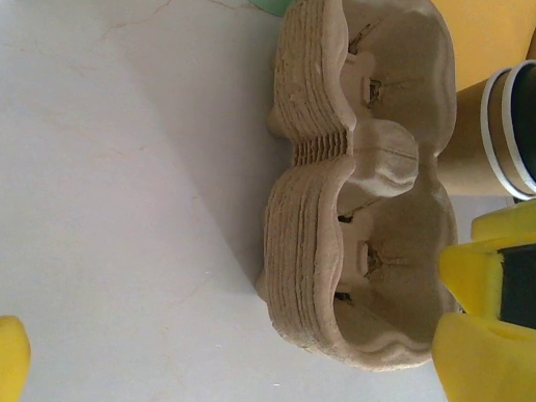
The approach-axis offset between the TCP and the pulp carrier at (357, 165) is 0.124 m.
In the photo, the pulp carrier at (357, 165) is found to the right of the gripper.
